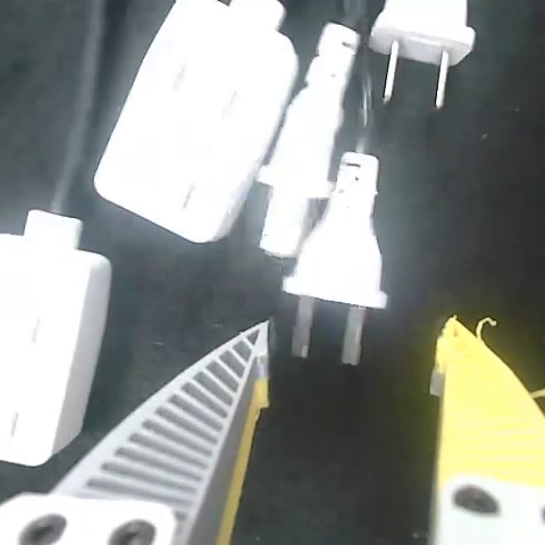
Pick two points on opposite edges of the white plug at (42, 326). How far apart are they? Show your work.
Physical span ≈ 5.7 cm
Endpoints: (42, 211), (42, 462)
Span in pixels = 462 − 211 = 251 px
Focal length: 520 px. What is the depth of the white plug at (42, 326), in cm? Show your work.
Depth = focal length × physical span ÷ span in pixels = 520 × 5.7 ÷ 251 = 11.8 cm
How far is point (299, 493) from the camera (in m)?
0.14
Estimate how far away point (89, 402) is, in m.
0.14
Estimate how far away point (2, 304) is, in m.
0.12
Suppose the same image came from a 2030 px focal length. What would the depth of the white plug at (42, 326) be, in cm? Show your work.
Depth = focal length × physical span ÷ span in pixels = 2030 × 5.7 ÷ 251 = 46.1 cm
